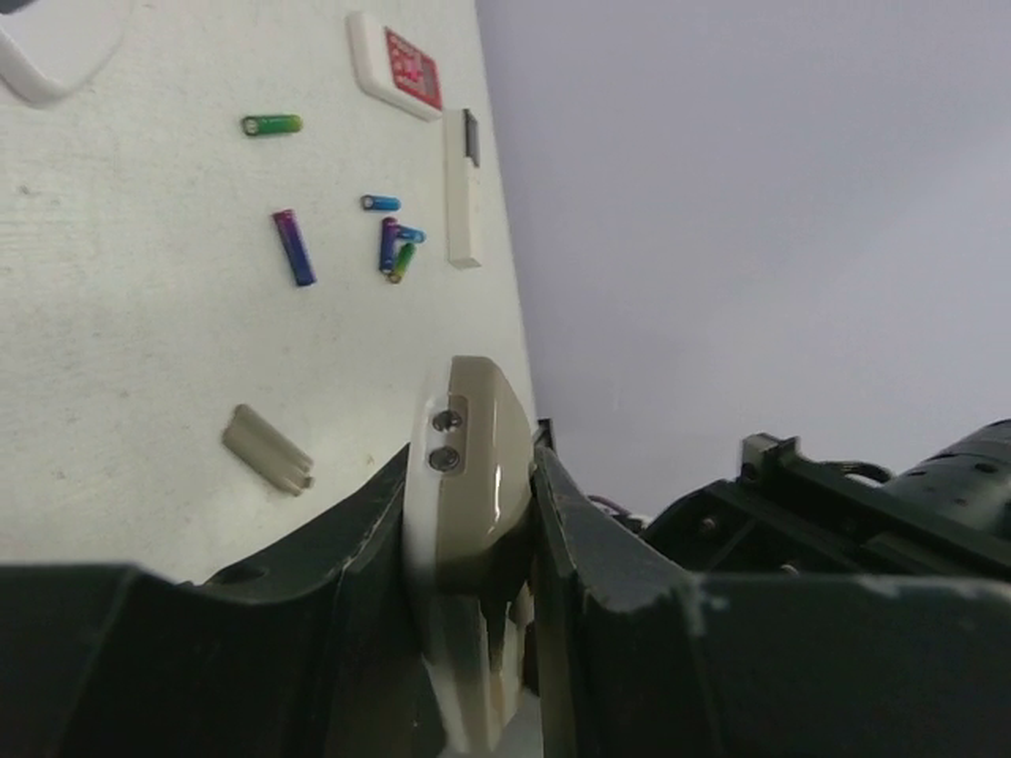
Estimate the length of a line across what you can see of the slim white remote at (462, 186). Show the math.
True size ≈ 15.0 cm
Opposite edges: (461, 111), (465, 267)
Apparent size = √((465 − 461)² + (267 − 111)²) = 156 px
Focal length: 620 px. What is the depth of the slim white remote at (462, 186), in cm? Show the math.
Depth = focal length × true size ÷ apparent size = 620 × 15.0 ÷ 156 = 59.6 cm
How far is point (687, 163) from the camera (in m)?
0.722
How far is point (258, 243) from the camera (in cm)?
32.8
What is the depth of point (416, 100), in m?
0.499
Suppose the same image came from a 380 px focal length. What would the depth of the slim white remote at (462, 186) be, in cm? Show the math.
Depth = focal length × true size ÷ apparent size = 380 × 15.0 ÷ 156 = 36.5 cm
